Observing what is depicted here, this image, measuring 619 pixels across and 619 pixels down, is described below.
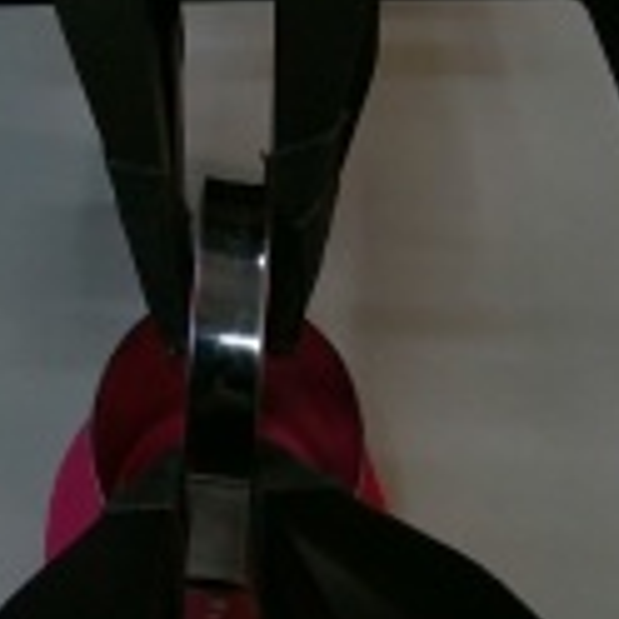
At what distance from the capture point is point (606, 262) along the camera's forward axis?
252 mm

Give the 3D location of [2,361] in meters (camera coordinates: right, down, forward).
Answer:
(-0.087, 0.011, 0.211)

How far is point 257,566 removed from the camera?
0.125 meters

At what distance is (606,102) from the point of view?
0.293 metres

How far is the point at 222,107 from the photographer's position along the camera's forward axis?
0.283 metres

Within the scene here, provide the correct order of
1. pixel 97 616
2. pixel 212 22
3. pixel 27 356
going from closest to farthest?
pixel 97 616 < pixel 27 356 < pixel 212 22

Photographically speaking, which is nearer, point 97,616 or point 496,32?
point 97,616

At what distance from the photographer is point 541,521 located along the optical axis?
0.204 m

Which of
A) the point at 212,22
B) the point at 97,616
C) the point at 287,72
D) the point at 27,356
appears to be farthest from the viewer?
the point at 212,22

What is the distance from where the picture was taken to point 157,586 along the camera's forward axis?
0.305ft

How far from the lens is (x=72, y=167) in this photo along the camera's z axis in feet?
0.836

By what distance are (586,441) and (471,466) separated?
0.105 feet

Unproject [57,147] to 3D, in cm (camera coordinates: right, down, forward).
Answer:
(-8.6, -4.2, 25.9)

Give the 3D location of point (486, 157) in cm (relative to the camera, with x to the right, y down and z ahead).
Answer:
(5.8, -3.8, 27.1)

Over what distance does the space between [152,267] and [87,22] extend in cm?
3.7

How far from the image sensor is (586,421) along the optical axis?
0.221m

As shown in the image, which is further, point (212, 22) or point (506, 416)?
point (212, 22)

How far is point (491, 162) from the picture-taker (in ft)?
0.886

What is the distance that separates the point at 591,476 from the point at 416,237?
0.245 ft

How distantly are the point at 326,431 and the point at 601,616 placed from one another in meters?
0.079

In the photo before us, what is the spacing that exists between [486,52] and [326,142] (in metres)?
0.167

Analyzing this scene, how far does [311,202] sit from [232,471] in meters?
0.048
